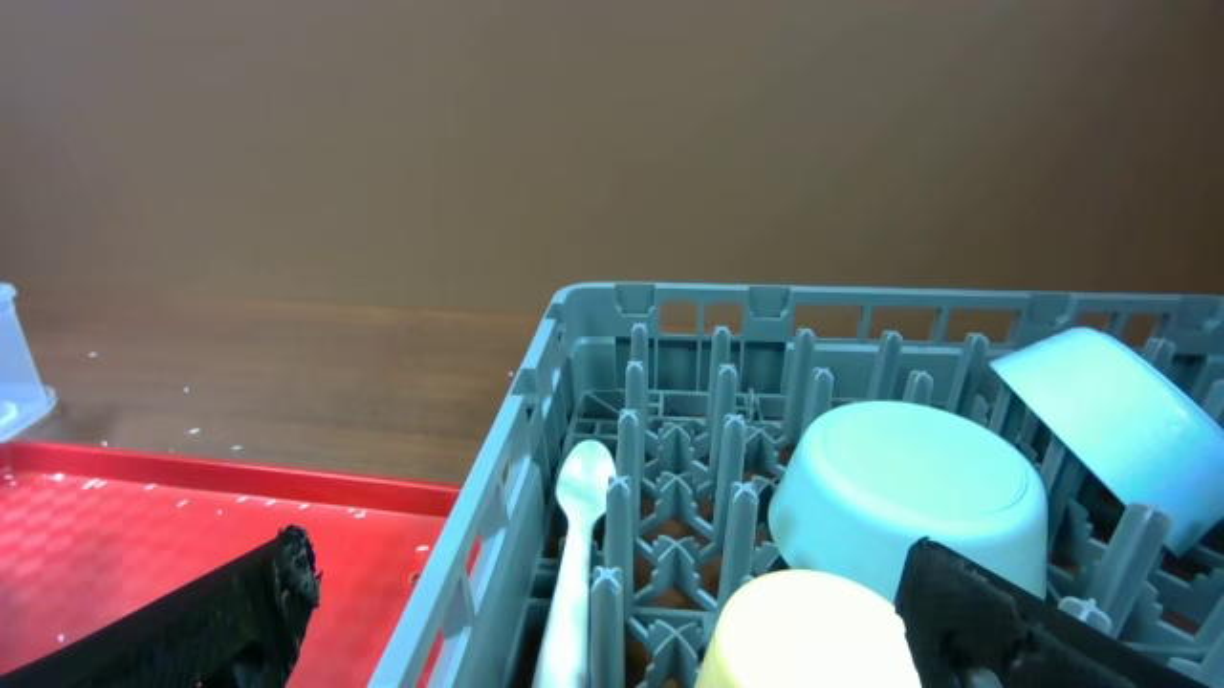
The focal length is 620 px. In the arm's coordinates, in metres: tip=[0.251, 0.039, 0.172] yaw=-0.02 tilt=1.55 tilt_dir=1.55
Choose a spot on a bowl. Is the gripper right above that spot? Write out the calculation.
Bowl: at (1119, 413)
Spot straight below the gripper: below the image
Error right in the image ≈ 0.227 m
Error up in the image ≈ 0.164 m
Image right, in the arm's axes = (cos(yaw), sin(yaw)) = (cos(-0.02), sin(-0.02)) = (1.000, -0.020)
Image up, in the arm's axes = (-sin(yaw), cos(yaw)) = (0.020, 1.000)
Move = error right × image right + error up × image up = 0.227 × (1.000, -0.020) + 0.164 × (0.020, 1.000) = (0.230, 0.159) m
Target = tip + move = (0.251, 0.039) + (0.230, 0.159) = (0.481, 0.198) m
Length of the move = √(0.230² + 0.159²) = 0.280 m
Lined up (within 0.02 m)? 0.280 ≥ 0.02, so no
